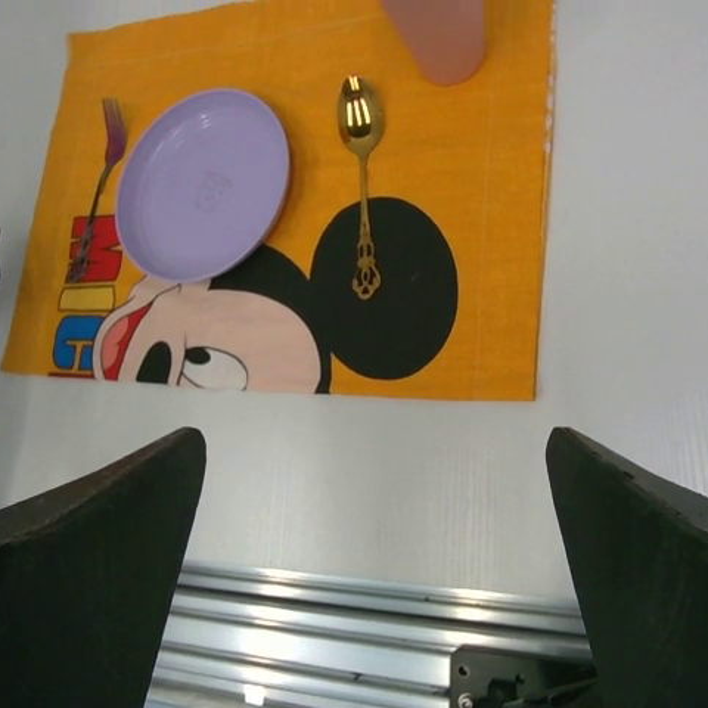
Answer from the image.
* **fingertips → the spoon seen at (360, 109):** 43 centimetres
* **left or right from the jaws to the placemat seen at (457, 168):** right
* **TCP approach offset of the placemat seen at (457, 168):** 36 centimetres
